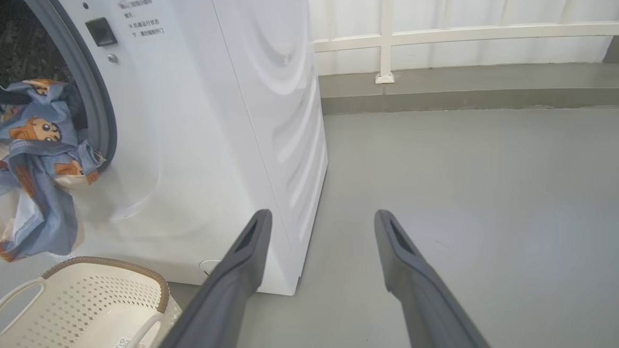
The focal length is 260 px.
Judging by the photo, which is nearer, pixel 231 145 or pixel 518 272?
pixel 231 145

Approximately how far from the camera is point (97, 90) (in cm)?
27.0

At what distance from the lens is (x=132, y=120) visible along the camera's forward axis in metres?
0.289

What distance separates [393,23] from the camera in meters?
0.883

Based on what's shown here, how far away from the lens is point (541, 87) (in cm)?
80.8

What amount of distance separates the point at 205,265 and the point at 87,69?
32.9cm

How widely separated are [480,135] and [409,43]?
39.4 centimetres

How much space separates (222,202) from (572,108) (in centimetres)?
111.2

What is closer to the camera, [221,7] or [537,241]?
[221,7]

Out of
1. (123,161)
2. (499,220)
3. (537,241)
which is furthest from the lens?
(499,220)

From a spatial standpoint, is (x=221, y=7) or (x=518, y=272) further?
(x=518, y=272)

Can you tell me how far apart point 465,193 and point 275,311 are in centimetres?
50.4

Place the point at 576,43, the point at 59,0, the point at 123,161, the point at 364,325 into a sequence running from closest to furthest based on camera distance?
1. the point at 59,0
2. the point at 123,161
3. the point at 364,325
4. the point at 576,43

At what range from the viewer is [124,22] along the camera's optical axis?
0.199 m

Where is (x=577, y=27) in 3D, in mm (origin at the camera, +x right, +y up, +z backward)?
(866, 474, -764)

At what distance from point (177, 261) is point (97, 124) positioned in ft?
0.872

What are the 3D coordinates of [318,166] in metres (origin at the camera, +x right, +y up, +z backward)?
(0.025, 0.017, -0.649)

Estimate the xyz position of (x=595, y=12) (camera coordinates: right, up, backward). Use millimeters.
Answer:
(934, 530, -757)

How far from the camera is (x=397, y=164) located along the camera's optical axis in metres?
0.735

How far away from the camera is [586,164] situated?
0.608 meters

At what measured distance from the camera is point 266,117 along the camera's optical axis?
0.339 m

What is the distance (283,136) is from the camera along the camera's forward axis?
0.400 meters

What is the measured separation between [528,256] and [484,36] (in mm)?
740
